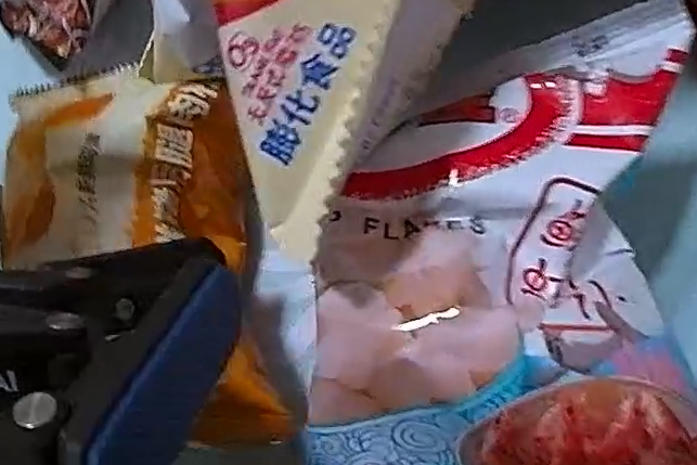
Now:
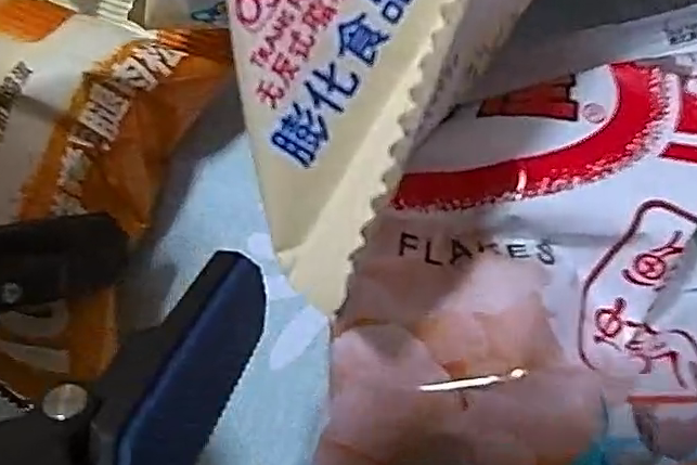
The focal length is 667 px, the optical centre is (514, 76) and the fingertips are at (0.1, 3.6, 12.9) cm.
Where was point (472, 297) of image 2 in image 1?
[420, 260]
